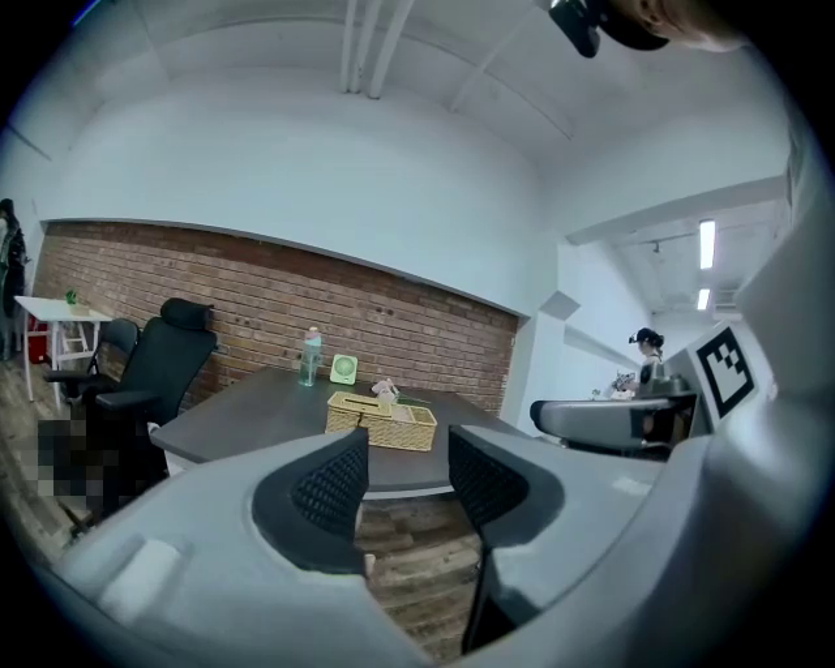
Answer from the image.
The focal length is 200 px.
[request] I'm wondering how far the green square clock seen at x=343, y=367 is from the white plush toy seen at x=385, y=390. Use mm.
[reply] Approximately 318 mm
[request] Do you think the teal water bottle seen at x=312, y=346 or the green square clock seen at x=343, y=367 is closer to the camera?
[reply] The teal water bottle
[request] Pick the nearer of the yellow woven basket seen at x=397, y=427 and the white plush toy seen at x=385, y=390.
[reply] The yellow woven basket
